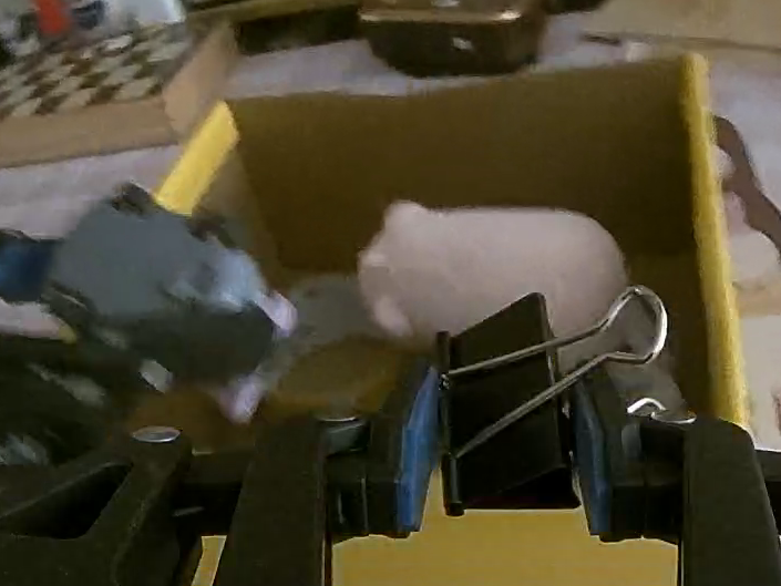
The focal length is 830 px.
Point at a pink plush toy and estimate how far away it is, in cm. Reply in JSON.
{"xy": [437, 273], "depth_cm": 31.4}
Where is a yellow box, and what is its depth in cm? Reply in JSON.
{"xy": [615, 142], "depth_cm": 38.8}
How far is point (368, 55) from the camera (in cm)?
69.2
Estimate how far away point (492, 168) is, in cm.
40.6
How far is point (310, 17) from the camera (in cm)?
79.1
